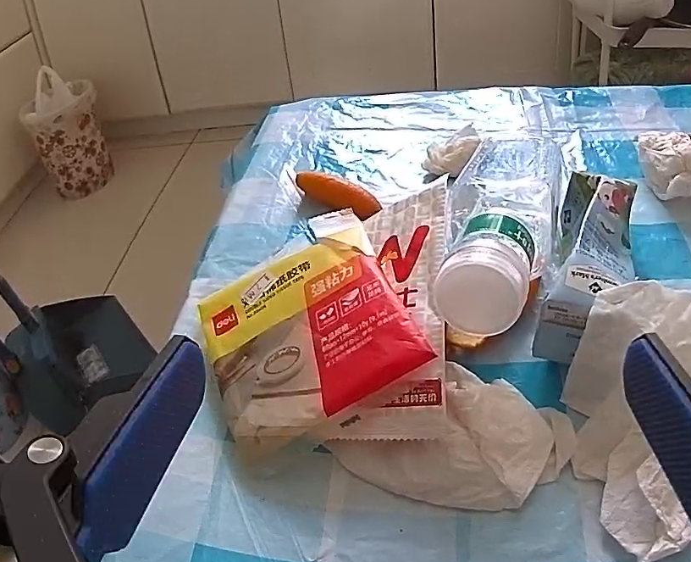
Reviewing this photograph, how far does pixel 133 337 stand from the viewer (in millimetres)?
877

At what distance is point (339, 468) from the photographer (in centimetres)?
23.3

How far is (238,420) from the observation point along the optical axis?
0.791ft

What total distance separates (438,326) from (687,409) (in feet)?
0.521

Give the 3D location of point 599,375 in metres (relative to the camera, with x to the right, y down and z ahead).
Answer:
(0.115, 0.047, 0.221)

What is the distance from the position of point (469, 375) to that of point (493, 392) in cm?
1.6

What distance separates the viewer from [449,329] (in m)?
0.265

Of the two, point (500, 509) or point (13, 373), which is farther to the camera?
point (13, 373)

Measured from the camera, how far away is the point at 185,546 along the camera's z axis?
20.8 centimetres

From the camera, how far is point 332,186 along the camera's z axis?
1.198ft

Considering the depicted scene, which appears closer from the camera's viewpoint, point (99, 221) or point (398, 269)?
point (398, 269)

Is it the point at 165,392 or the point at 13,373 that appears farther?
the point at 13,373

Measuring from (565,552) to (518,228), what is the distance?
0.492 ft

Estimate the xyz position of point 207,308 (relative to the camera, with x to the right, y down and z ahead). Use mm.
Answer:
(-79, 17, 292)

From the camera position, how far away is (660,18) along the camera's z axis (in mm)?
796

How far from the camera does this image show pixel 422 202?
0.285 metres

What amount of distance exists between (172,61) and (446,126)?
106.6cm
